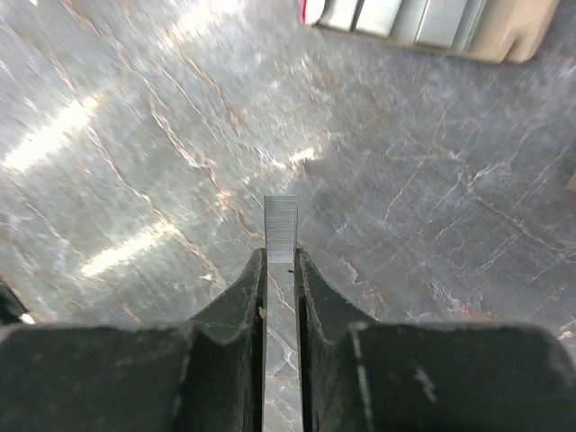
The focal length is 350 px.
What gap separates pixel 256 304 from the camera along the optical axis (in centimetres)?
9.2

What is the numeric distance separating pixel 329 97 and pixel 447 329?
124mm

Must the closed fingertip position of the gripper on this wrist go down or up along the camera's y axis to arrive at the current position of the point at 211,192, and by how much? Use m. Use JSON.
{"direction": "up", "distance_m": 0.030}

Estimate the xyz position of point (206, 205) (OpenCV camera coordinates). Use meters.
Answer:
(-0.040, -0.005, 0.177)

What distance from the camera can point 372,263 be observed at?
0.166 meters

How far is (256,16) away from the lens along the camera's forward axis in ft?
0.456

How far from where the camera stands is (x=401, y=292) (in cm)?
16.8

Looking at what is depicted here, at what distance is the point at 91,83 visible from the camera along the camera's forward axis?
0.168m

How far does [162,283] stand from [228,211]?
2.66 inches

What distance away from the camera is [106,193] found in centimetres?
19.1

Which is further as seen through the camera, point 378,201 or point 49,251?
point 49,251

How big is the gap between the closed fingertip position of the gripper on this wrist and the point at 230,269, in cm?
4.9

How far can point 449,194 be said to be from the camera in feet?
0.479

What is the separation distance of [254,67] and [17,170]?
0.156 metres

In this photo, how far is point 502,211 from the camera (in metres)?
0.143

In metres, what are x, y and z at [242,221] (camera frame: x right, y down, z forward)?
(-0.022, 0.003, 0.176)

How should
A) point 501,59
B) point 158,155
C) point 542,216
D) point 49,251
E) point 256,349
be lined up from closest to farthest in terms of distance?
point 256,349
point 501,59
point 542,216
point 158,155
point 49,251

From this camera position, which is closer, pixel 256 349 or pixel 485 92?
pixel 256 349

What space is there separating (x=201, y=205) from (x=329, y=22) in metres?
0.102

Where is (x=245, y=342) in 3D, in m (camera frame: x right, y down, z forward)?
(-0.007, 0.022, 0.061)

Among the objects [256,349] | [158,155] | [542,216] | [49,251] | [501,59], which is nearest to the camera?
[256,349]

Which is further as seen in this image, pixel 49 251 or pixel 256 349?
pixel 49 251

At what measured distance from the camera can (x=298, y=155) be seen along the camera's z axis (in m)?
0.156

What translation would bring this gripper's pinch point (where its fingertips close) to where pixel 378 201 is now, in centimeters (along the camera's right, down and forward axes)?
(4.3, -2.5, 0.5)

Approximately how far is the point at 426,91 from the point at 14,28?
0.192 metres

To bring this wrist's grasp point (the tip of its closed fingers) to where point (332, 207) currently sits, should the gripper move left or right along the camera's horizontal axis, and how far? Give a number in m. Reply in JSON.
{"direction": "right", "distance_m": 0.023}

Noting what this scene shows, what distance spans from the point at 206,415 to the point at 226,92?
0.135 m
